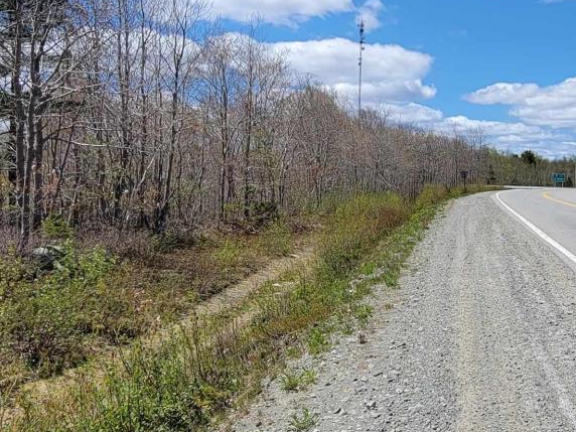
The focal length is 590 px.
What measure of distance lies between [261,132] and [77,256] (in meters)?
16.2

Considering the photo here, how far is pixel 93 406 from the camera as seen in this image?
255 inches

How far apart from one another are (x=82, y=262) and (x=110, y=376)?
7703 mm

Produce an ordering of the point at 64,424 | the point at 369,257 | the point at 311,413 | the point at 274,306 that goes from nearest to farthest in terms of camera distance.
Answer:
the point at 311,413
the point at 64,424
the point at 274,306
the point at 369,257

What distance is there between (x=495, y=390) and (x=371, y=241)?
1157cm

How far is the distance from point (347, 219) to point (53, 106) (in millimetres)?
10579

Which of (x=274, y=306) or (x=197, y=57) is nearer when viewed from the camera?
(x=274, y=306)

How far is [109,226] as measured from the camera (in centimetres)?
2007

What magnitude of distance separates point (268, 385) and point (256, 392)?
21 centimetres

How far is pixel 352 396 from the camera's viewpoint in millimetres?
5129

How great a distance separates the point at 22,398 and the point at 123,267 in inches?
345

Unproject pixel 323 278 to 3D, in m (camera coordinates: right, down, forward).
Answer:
(0.78, 1.13, 11.21)

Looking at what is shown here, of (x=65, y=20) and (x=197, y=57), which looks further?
(x=197, y=57)

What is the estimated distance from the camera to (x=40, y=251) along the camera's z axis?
14549mm

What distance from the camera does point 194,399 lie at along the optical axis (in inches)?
232

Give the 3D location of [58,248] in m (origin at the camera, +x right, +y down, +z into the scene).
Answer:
(-5.03, 0.65, 14.74)

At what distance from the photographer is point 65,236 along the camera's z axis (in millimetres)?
15651

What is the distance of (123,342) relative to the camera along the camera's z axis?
423 inches

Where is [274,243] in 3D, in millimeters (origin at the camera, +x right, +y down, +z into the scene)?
(-248, 877, 21349)

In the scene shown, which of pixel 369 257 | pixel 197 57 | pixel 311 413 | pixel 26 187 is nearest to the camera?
pixel 311 413

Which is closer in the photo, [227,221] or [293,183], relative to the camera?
[227,221]

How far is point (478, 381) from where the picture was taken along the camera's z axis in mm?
5004

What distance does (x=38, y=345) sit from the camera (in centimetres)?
1043
